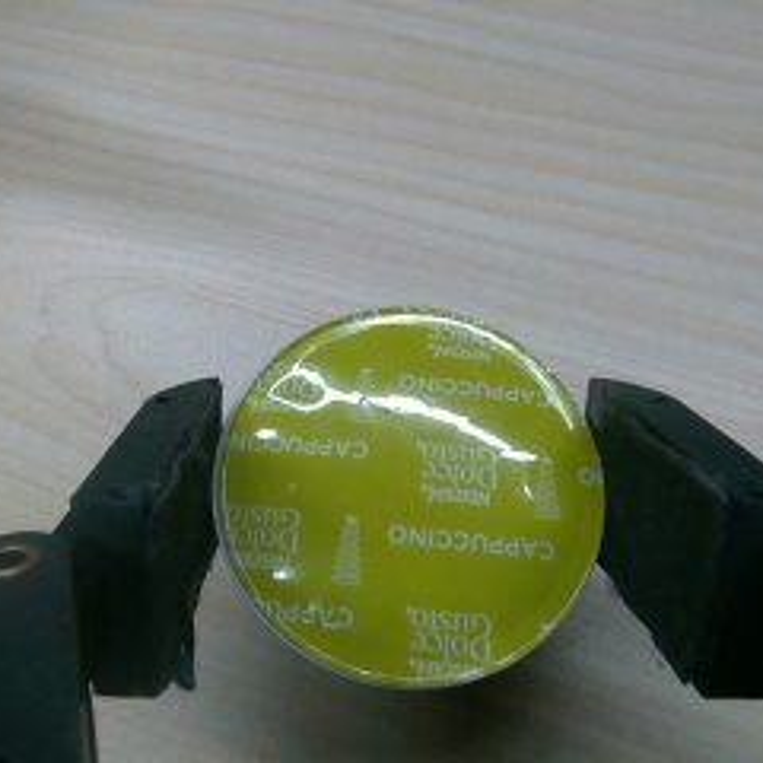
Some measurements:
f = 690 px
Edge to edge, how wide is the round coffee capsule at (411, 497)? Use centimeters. roughly 4.5 centimeters
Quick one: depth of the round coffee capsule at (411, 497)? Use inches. Approximately 3.1 inches.
